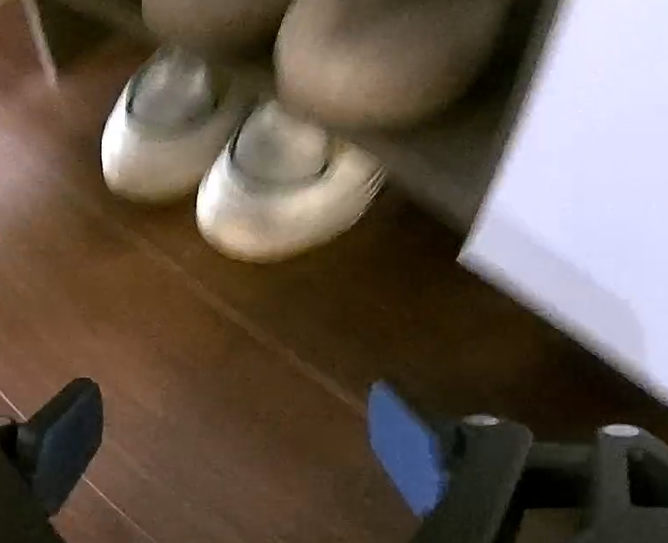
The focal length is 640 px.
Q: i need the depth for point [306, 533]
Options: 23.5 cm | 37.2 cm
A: 37.2 cm
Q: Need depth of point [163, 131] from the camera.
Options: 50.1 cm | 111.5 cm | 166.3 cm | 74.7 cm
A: 50.1 cm
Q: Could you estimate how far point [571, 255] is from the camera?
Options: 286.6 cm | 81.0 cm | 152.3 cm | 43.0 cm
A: 43.0 cm
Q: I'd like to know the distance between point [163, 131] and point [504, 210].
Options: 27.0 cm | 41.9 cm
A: 27.0 cm
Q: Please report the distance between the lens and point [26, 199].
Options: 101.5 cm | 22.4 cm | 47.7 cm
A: 47.7 cm
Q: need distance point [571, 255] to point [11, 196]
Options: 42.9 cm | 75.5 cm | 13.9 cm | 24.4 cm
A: 42.9 cm
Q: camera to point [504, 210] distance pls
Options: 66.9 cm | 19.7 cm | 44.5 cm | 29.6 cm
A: 44.5 cm
